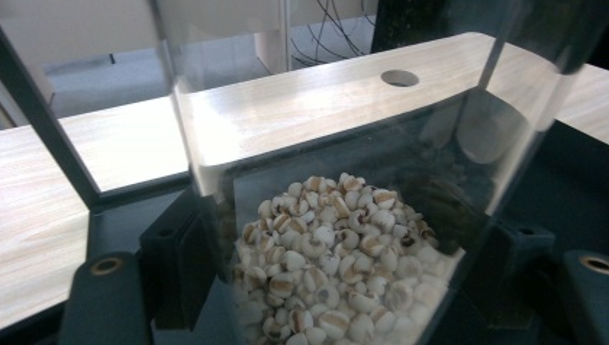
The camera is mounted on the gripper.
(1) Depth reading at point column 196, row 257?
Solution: 7.4 centimeters
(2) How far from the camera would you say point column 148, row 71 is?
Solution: 211.2 centimeters
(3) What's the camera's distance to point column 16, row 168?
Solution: 25.9 centimeters
